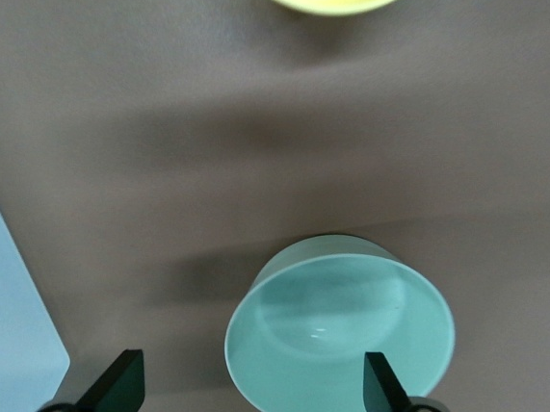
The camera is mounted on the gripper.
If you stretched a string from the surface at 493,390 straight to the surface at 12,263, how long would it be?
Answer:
~0.331 meters
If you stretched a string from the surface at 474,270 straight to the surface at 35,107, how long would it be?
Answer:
~0.260 meters
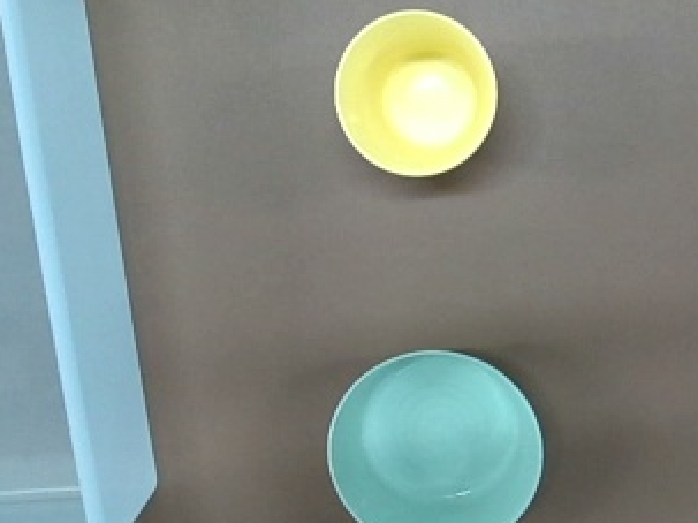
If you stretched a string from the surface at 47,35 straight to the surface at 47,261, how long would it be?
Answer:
~0.113 meters
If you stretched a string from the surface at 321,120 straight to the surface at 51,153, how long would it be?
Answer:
~0.142 meters
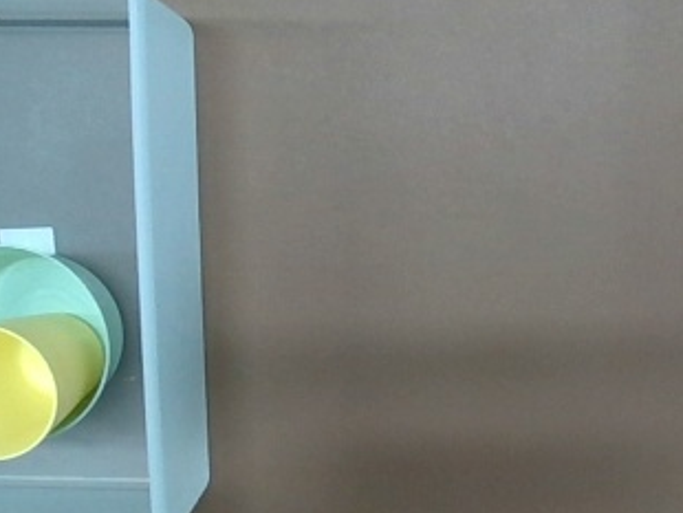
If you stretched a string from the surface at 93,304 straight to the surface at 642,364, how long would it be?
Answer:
~0.341 meters
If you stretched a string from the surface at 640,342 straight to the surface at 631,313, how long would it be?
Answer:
~0.019 meters
